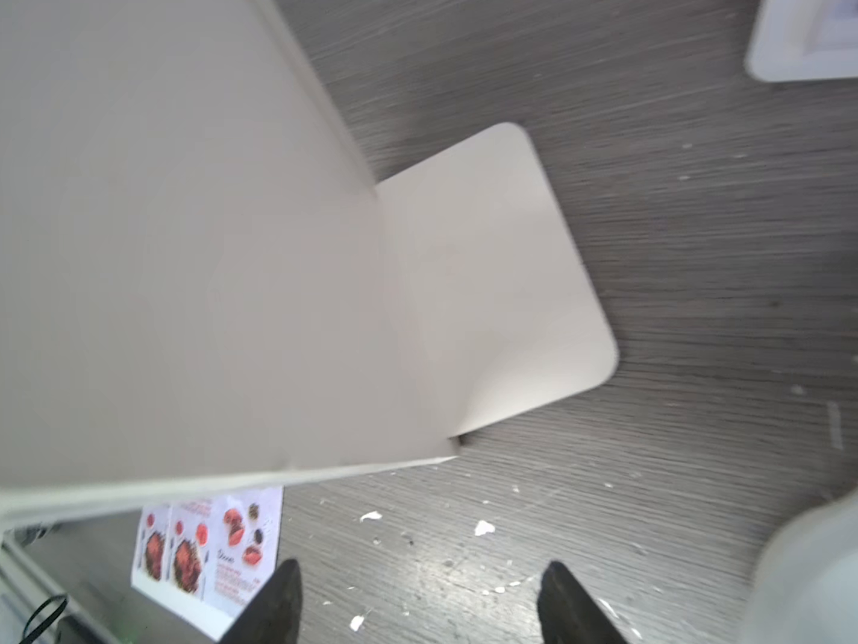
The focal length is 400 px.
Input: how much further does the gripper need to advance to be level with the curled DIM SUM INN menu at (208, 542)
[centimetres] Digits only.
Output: 15.9
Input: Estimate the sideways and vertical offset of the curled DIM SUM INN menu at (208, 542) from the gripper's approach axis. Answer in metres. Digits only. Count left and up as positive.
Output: [+0.180, -0.184]
